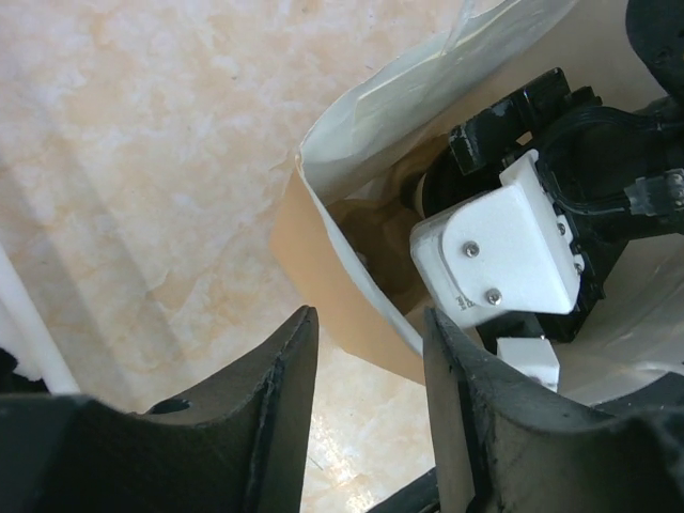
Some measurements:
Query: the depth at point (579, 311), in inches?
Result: 8.4 inches
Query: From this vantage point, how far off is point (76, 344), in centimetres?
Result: 37.9 centimetres
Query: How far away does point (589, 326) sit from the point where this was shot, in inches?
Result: 8.8 inches
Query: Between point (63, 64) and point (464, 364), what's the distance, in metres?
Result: 0.455 metres
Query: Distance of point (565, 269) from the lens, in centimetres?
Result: 17.0 centimetres
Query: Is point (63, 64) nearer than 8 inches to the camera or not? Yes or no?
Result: no
